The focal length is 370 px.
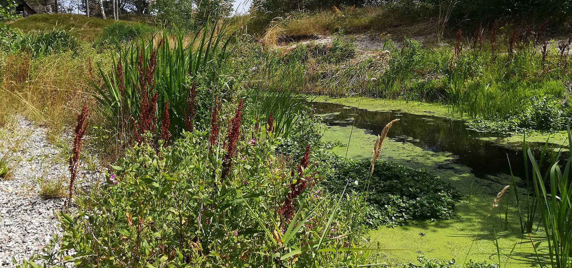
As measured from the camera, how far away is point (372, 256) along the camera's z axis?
7.00 ft

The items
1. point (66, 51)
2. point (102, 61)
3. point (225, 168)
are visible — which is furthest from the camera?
point (66, 51)

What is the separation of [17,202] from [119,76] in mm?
1079

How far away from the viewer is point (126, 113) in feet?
11.0

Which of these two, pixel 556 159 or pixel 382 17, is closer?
pixel 556 159

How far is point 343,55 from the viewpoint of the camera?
9.36 m

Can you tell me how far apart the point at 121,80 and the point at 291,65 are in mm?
5569

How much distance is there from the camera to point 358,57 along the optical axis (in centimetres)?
905

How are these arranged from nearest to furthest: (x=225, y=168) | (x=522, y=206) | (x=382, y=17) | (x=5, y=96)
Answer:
(x=225, y=168) < (x=522, y=206) < (x=5, y=96) < (x=382, y=17)

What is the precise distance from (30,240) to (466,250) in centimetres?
256

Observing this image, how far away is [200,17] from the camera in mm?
10703

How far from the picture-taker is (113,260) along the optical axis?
1.34m

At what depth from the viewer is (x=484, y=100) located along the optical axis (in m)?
5.73

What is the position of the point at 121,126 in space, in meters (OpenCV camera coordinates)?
(-1.50, -0.07, 3.31)

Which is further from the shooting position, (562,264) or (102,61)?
(102,61)

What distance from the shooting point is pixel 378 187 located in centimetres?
319

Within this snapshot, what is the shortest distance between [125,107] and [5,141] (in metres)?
1.13

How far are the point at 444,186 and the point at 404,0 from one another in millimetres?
12079

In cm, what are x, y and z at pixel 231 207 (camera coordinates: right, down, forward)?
(-21, 28, 141)

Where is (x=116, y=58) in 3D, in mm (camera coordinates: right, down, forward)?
(-1772, -787, 3809)

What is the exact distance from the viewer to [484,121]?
523 cm

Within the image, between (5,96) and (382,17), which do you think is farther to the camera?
(382,17)

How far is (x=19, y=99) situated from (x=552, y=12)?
39.7 feet
